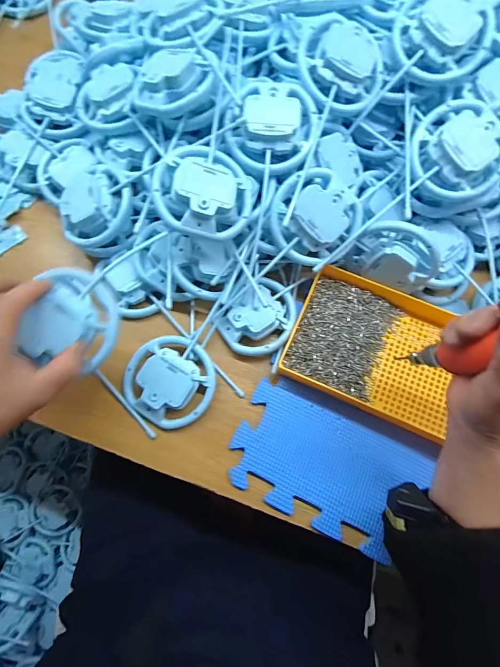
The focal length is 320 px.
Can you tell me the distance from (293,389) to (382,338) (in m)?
0.128

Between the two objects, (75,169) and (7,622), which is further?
(7,622)

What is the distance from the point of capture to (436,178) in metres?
0.366

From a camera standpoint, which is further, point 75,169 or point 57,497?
point 57,497

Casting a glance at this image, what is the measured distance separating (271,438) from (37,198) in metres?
0.465

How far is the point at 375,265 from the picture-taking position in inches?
14.91

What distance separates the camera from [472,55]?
14.08 inches

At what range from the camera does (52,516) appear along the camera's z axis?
69.2 centimetres

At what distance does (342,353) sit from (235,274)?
0.503 ft

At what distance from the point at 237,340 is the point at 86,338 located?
0.536 ft

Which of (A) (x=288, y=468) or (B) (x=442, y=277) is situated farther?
(B) (x=442, y=277)

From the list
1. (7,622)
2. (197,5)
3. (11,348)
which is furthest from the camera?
(7,622)

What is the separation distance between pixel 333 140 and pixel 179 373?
1.048 ft

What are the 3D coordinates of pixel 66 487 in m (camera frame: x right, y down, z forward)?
(-0.417, 0.350, 0.723)

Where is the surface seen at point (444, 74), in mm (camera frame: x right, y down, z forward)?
(219, -292, 358)

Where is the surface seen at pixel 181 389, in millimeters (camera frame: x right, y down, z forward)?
(-75, 62, 352)

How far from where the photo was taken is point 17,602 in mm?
654

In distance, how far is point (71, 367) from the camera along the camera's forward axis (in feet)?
0.921

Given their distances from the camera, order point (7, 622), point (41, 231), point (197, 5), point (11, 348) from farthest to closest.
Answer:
point (7, 622) > point (41, 231) > point (197, 5) > point (11, 348)

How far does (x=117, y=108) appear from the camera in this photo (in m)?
0.386

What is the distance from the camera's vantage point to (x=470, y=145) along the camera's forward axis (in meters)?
0.339

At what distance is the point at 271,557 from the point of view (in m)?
0.444

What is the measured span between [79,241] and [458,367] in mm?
424
